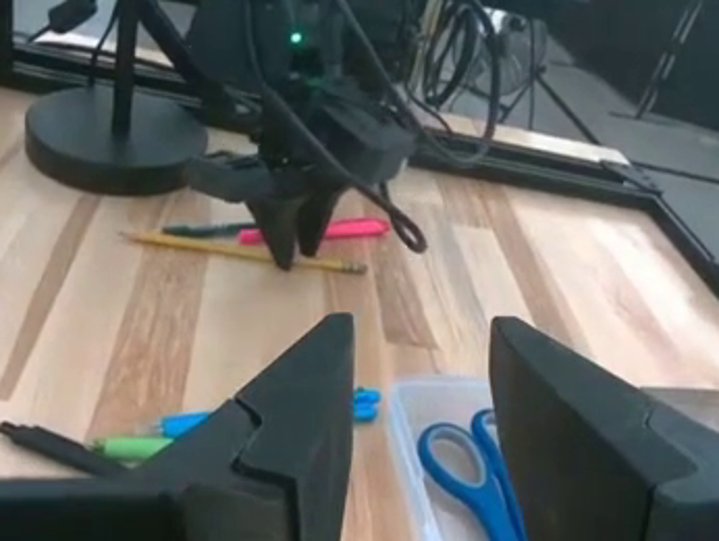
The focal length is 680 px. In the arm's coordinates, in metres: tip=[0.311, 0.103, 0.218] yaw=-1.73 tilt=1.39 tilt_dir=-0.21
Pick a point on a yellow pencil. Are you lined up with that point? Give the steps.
Yellow pencil: pixel (146, 238)
Where the gripper would land, going straight down: below the image
Error right in the image: about -0.109 m
Error up in the image: about 0.343 m
Image right, in the arm's axes = (cos(yaw), sin(yaw)) = (cos(-1.73), sin(-1.73)) = (-0.159, -0.987)
Image up, in the arm's axes = (-sin(yaw), cos(yaw)) = (0.987, -0.159)
Move = error right * image right + error up * image up = -0.109 * (-0.159, -0.987) + 0.343 * (0.987, -0.159) = (0.356, 0.053) m
Goal = tip + move = (0.311, 0.103) + (0.356, 0.053) = (0.667, 0.156) m
Distance to move = sqrt(0.356^2 + 0.053^2) = 0.360 m
Lined up (within 0.02 m)? 0.360 >= 0.02, so no
